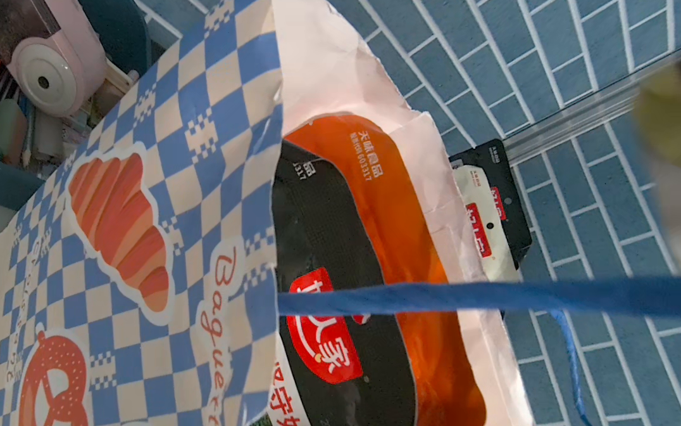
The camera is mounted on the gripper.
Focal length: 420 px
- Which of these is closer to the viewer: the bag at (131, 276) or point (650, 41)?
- The nearer one is the bag at (131, 276).
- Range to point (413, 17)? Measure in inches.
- Depth: 23.0 inches.
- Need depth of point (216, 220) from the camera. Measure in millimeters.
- That's 109 millimeters.
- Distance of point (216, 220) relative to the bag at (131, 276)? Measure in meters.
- Around 0.041 meters, point to point.
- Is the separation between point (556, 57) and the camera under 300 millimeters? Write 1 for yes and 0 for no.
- 0
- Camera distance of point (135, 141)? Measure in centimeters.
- It's 13.3 centimeters away.
